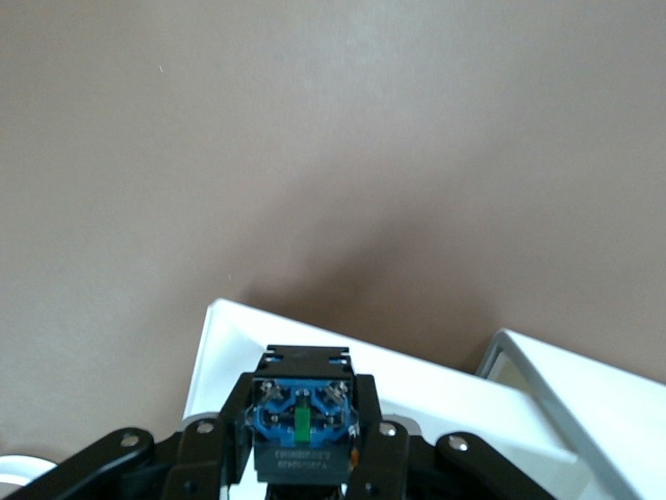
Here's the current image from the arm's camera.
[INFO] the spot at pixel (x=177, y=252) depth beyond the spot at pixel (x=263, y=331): 85 mm
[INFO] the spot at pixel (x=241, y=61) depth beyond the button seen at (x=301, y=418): 157 mm
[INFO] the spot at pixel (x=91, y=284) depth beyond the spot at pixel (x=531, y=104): 55 mm
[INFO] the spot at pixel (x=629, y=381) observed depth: 323 mm
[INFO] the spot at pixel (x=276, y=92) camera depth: 297 mm
